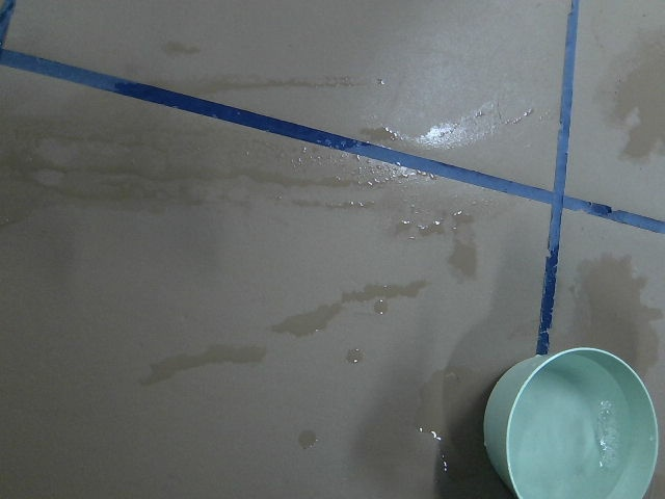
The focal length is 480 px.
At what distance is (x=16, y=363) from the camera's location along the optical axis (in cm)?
27.0

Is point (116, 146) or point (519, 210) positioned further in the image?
point (519, 210)

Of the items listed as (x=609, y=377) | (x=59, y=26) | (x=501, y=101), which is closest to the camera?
(x=59, y=26)

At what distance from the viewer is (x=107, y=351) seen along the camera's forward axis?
28.3 cm

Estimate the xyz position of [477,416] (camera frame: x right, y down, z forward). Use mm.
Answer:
(102, 116, 342)

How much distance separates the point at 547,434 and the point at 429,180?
20.0 cm

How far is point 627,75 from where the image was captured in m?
0.408

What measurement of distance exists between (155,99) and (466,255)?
0.771ft

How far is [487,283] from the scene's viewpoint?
354 mm

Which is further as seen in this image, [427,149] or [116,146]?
[427,149]

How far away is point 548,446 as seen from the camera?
34.4 centimetres

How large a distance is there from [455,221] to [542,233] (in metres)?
0.075

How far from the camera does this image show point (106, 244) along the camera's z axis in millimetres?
288

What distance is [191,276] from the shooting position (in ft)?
0.983

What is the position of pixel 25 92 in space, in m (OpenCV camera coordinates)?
(-0.182, -0.095, 0.284)

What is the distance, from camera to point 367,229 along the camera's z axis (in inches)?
13.11

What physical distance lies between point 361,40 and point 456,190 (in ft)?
0.420

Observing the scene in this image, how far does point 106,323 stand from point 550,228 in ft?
1.048

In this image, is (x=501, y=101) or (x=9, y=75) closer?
(x=9, y=75)

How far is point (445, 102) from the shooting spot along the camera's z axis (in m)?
0.359

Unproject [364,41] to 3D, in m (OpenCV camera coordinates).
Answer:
(0.022, -0.151, 0.346)

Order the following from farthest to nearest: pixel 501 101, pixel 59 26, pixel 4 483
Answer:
1. pixel 501 101
2. pixel 59 26
3. pixel 4 483

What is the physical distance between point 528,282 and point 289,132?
0.681 ft
